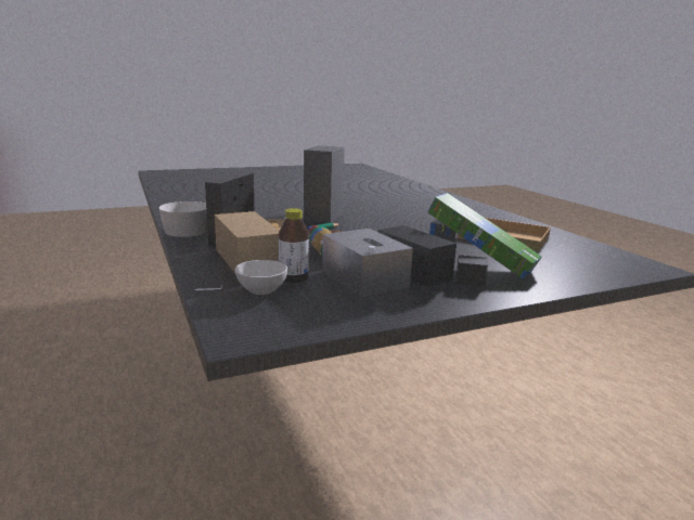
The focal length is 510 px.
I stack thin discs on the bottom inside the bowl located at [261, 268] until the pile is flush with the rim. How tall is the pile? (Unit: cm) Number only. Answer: 3.7
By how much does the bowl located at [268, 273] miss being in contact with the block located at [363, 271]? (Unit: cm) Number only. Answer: 9.8
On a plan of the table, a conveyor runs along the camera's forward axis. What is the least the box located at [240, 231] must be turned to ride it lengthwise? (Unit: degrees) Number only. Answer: 27
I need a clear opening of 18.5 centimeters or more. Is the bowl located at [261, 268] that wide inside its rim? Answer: no
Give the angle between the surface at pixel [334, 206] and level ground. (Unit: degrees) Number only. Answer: 90
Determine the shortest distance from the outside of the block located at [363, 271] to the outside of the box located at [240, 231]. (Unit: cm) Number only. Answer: 7.7
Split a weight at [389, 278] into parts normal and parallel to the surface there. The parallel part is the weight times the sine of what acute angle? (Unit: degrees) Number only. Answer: 90
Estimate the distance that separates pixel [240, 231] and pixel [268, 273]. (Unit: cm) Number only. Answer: 10.9
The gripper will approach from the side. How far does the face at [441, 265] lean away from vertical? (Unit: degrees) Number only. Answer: 0
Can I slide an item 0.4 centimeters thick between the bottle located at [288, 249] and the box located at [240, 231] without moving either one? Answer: yes
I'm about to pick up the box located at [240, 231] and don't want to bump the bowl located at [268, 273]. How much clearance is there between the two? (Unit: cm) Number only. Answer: 2.9
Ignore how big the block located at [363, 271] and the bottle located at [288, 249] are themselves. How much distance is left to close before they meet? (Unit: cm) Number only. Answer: 3.8
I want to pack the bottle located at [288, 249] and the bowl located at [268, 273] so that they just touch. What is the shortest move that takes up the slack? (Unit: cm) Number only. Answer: 1.3
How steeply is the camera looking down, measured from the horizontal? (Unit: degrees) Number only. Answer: 19
